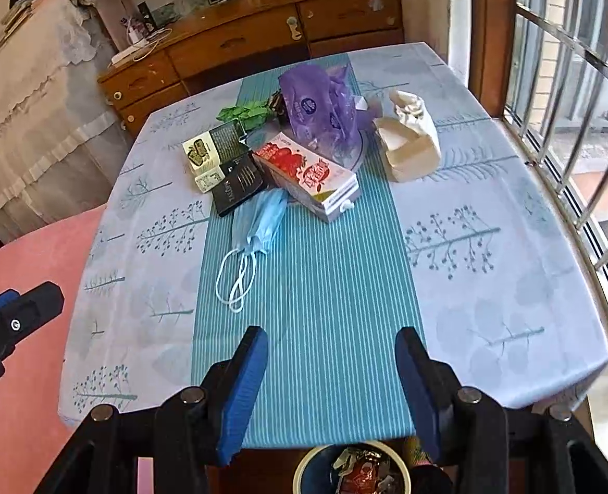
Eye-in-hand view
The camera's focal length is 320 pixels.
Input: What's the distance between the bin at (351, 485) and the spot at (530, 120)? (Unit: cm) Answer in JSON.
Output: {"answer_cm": 113.3}
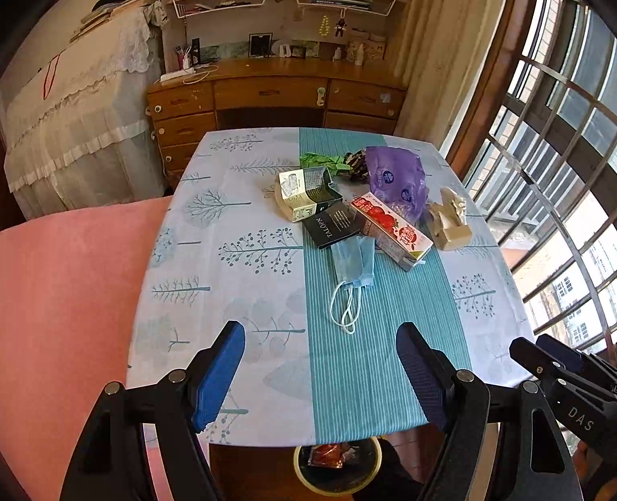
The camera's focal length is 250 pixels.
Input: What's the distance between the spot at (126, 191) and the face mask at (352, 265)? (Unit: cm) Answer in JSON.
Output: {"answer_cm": 136.5}
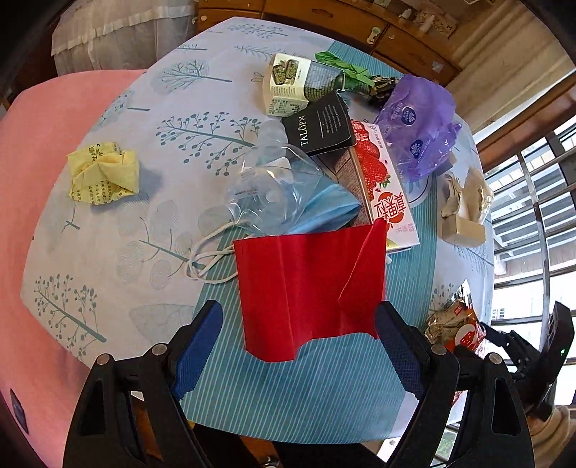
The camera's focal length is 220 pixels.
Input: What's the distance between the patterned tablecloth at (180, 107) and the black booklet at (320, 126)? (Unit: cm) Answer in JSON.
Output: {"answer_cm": 16.7}
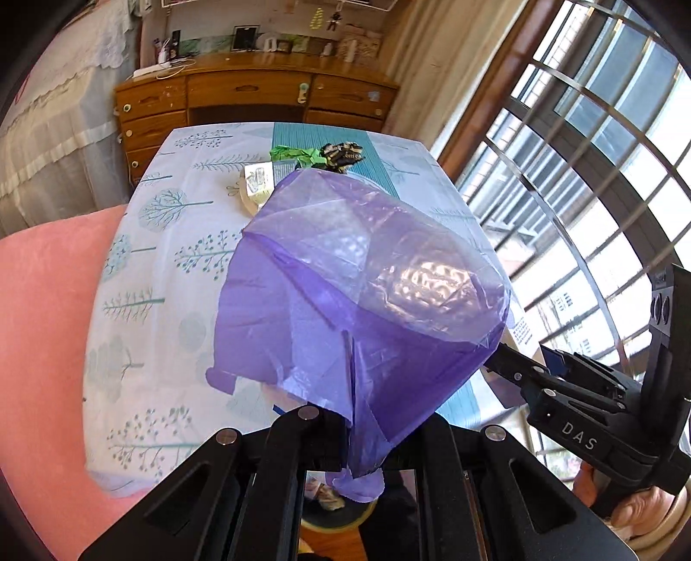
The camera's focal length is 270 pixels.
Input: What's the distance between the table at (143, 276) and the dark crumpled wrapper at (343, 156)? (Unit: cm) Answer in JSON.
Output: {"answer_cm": 34.3}
